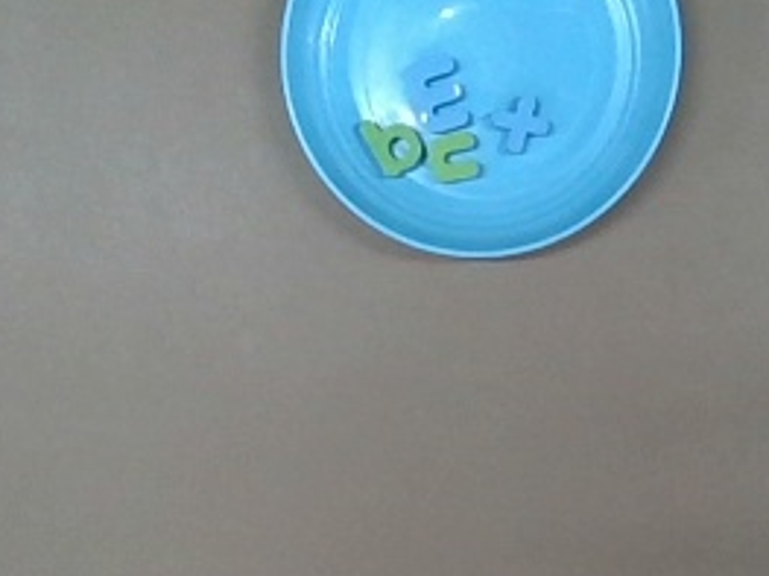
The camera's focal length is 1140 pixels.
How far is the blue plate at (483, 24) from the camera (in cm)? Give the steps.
Real span: about 19.9 cm
Edges: (282, 49), (679, 49)
Apparent span = 679 - 282 = 397 px
Depth = focal length * real span / apparent span = 1140 * 19.9 / 397 = 57.1 cm
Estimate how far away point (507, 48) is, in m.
0.581
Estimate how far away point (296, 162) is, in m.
0.601
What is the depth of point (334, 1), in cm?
57.2
